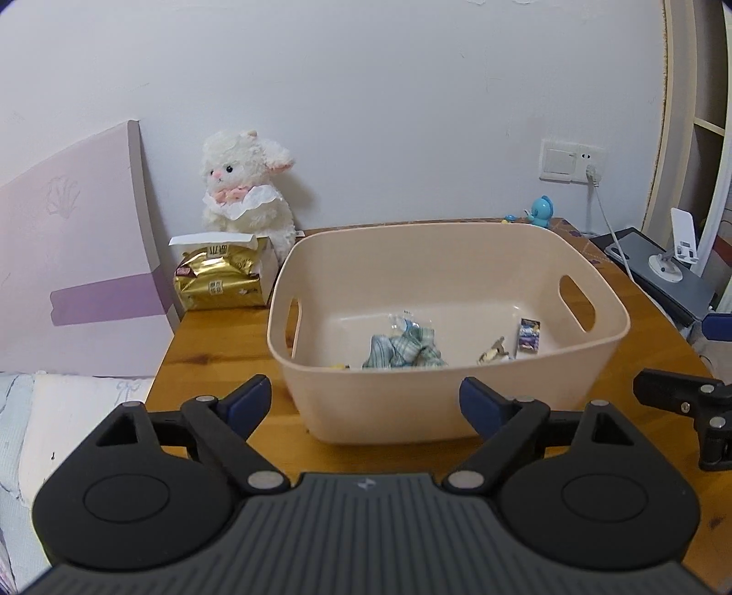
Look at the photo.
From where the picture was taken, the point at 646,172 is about 0.612 m away.
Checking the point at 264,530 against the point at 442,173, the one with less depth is the point at 264,530.
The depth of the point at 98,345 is 0.606 m.
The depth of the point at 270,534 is 0.044 m.
